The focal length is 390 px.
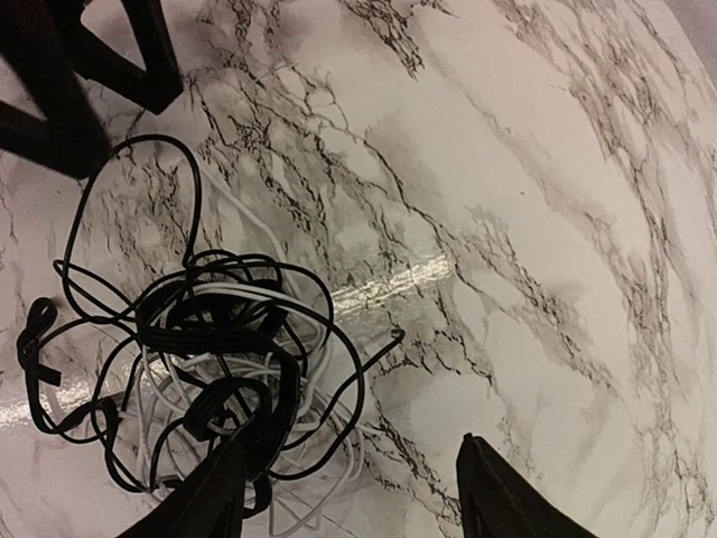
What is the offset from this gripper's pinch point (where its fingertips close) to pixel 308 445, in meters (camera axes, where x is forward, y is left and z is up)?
(0.054, 0.018, -0.022)

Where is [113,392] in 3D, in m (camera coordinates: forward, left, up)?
(0.141, 0.103, -0.055)

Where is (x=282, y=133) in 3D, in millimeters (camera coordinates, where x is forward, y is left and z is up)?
(164, 30, 59)

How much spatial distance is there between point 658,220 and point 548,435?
147 mm

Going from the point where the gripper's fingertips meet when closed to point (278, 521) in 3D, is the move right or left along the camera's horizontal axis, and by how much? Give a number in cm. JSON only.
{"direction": "left", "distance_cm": 3.2}

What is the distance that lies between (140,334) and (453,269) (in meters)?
0.125

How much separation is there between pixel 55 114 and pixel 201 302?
79 millimetres

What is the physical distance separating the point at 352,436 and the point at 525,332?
9.1 centimetres

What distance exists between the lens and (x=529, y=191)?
17.4cm

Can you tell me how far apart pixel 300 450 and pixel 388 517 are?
0.052 meters

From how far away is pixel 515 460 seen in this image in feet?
0.513

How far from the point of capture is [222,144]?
0.160 m

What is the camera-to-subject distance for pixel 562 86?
0.613ft

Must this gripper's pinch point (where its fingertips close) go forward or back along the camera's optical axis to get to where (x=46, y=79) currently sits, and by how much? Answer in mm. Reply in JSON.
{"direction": "back", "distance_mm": 34}

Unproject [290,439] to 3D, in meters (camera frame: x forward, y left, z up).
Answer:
(0.147, 0.024, -0.071)

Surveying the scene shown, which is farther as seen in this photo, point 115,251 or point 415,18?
point 415,18

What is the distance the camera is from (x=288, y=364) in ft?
0.414

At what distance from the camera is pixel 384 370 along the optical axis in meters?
0.156

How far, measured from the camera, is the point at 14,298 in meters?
0.140

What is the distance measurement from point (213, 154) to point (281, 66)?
0.055 m

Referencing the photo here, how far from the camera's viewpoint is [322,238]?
0.524 feet

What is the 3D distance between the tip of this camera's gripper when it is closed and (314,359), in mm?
62

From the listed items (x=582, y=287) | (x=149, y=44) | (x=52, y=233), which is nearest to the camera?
(x=149, y=44)

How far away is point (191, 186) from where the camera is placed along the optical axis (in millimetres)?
157

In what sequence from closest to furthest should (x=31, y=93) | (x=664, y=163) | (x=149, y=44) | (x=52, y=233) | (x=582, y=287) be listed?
(x=31, y=93), (x=149, y=44), (x=52, y=233), (x=582, y=287), (x=664, y=163)

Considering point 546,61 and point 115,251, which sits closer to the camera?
point 115,251
